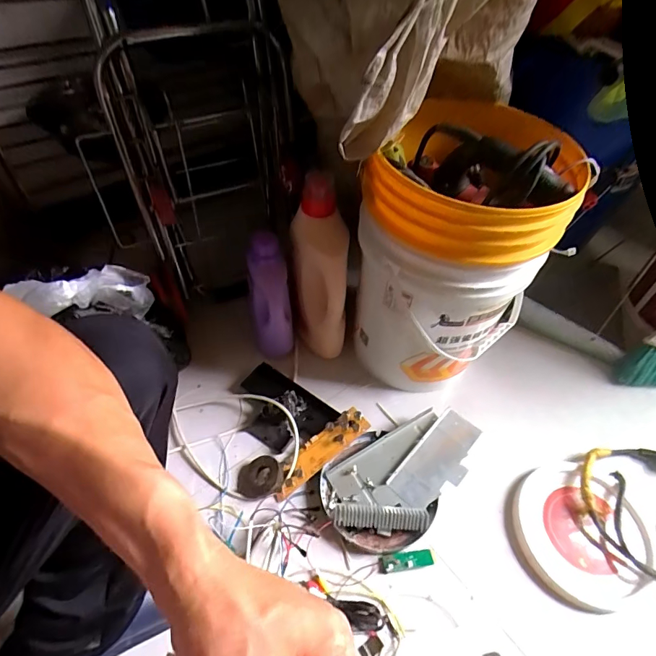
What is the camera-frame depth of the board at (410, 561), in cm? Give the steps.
Edges: (378, 565), (433, 557)
True span parallel to the image plane ≈ 8.9 cm
Apparent span = √((433 − 378)² + (565 − 557)²) = 56 px
Focal length ≈ 420 px
Depth = focal length × true span / apparent span = 420 × 8.9 / 56 = 66.8 cm
